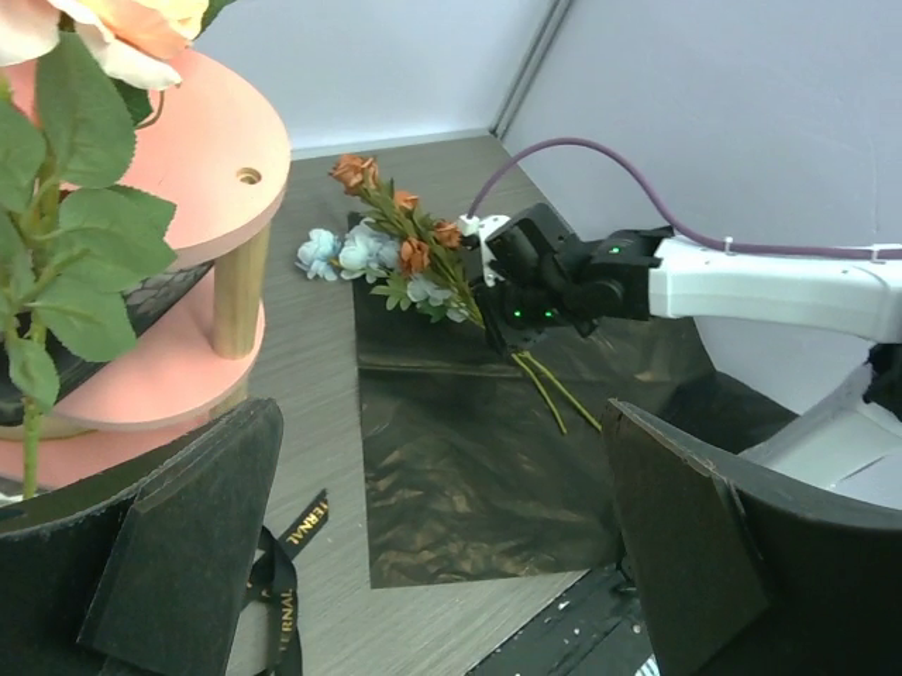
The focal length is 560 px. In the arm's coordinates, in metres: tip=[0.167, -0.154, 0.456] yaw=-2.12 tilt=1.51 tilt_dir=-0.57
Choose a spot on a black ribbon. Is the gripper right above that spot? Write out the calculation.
Black ribbon: at (274, 578)
Going straight down, the gripper lands at: (280, 638)
Gap right in the image ≈ -0.014 m
Gap up in the image ≈ 0.050 m
Image right, in the arm's axes = (cos(yaw), sin(yaw)) = (cos(-2.12), sin(-2.12)) = (-0.522, -0.853)
Image up, in the arm's axes = (-sin(yaw), cos(yaw)) = (0.853, -0.522)
Move = gap right × image right + gap up × image up = -0.014 × (-0.522, -0.853) + 0.050 × (0.853, -0.522) = (0.050, -0.014) m
Target = tip + move = (0.167, -0.154) + (0.050, -0.014) = (0.217, -0.168) m
Distance to move = √(0.050² + (-0.014)²) = 0.052 m
Lined up (within 0.02 m)? 0.052 ≥ 0.02, so no
